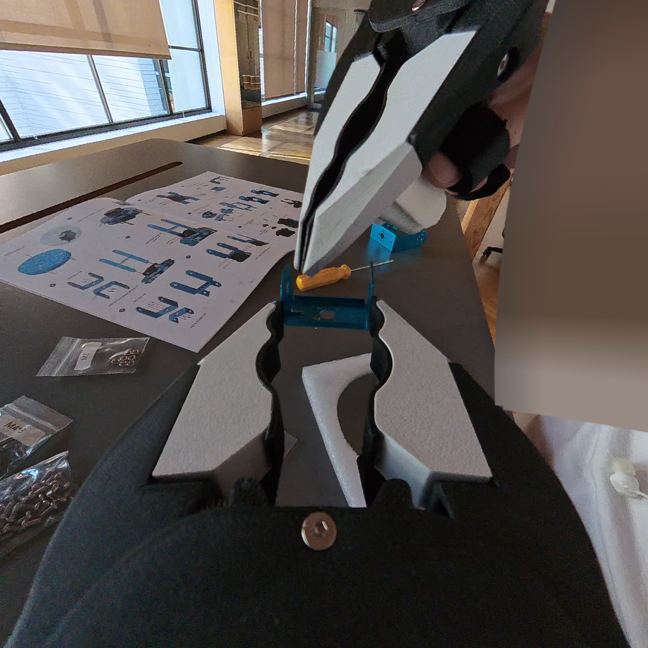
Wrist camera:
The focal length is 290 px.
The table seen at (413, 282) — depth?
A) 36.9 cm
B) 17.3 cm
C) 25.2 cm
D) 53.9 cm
A
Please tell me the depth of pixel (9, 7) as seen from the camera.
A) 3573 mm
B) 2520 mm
B
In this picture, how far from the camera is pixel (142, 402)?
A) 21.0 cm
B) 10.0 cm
A
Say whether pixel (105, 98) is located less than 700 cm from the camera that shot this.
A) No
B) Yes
B
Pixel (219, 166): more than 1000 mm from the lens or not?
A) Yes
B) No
B
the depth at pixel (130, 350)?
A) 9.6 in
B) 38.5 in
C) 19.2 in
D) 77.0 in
A
